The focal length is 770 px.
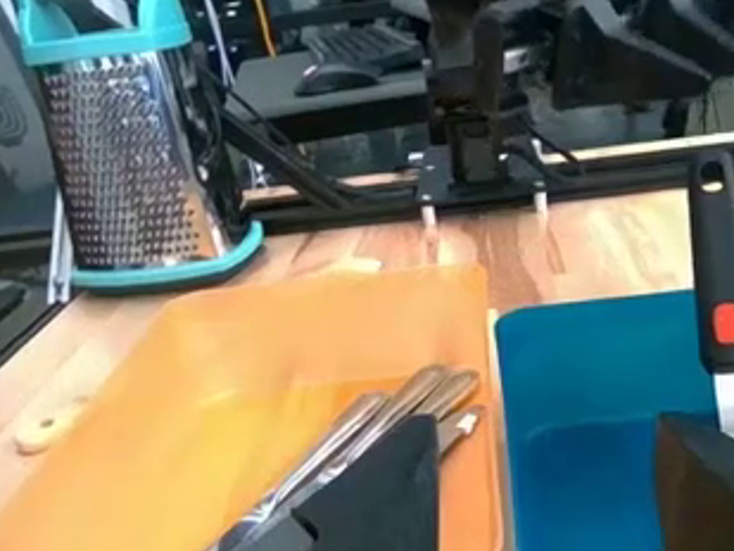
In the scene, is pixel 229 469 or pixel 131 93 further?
pixel 131 93

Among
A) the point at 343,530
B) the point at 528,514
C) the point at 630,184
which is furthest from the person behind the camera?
the point at 630,184

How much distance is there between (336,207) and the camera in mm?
791

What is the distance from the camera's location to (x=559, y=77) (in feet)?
1.335

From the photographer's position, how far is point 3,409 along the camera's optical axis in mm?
530

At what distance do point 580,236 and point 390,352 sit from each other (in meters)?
0.261

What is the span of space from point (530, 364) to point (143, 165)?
15.88 inches

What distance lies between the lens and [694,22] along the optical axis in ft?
1.297

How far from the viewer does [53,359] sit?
1.933 ft

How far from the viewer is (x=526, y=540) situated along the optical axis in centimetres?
32.2

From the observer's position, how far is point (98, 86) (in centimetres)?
64.3

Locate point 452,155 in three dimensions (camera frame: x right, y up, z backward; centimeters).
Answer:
(8.6, 11.6, -75.6)

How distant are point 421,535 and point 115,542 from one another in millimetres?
309

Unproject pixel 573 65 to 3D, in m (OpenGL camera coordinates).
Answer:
(0.109, 0.110, -0.399)

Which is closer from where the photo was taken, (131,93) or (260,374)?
(260,374)

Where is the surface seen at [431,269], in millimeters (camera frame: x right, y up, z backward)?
(37, 3, -430)

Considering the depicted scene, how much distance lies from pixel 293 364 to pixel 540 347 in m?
0.154

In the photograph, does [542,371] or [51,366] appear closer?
[542,371]

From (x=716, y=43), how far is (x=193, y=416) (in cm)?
35.2

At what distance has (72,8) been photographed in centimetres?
67.0

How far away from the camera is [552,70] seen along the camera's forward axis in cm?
41.7

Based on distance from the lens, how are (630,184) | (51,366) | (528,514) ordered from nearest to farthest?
1. (528,514)
2. (51,366)
3. (630,184)

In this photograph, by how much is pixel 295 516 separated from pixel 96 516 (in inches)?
12.12
